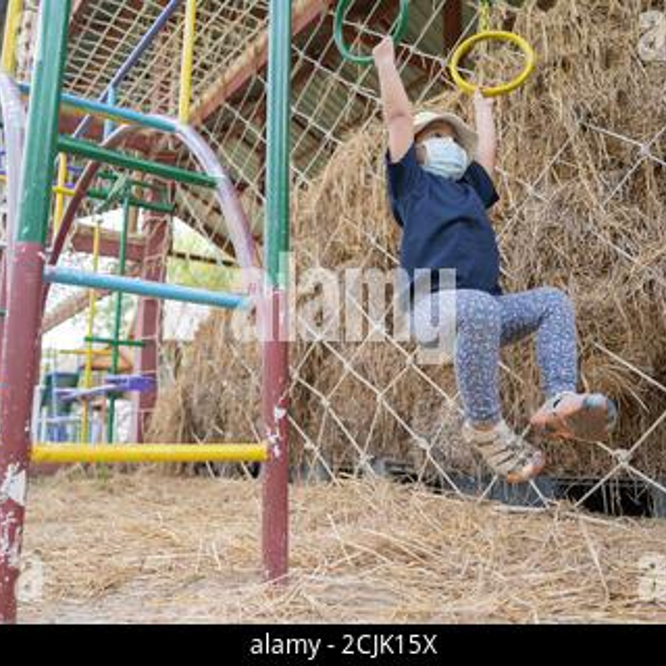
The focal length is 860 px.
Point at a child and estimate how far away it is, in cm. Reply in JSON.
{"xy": [473, 263], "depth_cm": 184.9}
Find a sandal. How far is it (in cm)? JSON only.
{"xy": [575, 417], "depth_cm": 163.9}
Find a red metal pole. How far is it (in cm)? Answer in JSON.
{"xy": [275, 433], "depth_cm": 170.6}
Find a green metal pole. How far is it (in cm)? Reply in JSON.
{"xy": [119, 313], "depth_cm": 400.9}
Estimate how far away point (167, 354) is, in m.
4.369
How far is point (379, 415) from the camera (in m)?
2.841
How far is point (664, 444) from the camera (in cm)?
212.2
